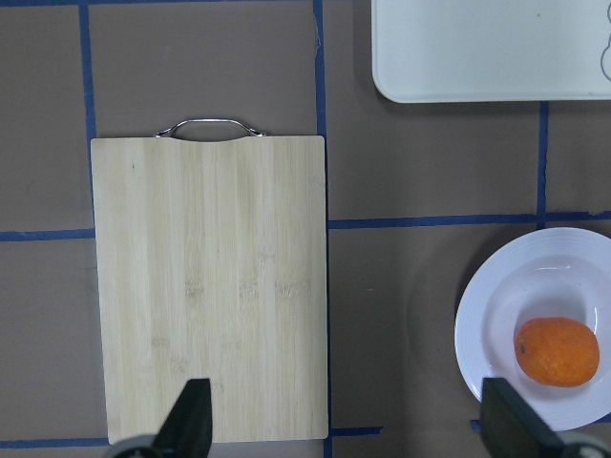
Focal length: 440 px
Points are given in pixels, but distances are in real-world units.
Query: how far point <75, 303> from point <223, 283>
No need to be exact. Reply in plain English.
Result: Point <75, 303> and point <223, 283> sit about 166 millimetres from each other.
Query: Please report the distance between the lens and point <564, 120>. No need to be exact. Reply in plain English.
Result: From where the picture was taken, point <564, 120> is about 482 millimetres away.
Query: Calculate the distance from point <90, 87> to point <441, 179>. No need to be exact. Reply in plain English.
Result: The straight-line distance between point <90, 87> and point <441, 179> is 384 millimetres.
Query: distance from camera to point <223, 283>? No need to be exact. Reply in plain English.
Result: Point <223, 283> is at a depth of 468 millimetres.
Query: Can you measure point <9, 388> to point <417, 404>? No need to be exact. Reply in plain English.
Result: The actual distance between point <9, 388> and point <417, 404> is close to 458 millimetres.
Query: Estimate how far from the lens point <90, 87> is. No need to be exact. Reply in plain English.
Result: From the viewpoint of this photo, point <90, 87> is 459 millimetres away.
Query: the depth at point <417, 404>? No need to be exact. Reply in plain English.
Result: In camera coordinates, point <417, 404> has a depth of 508 millimetres.
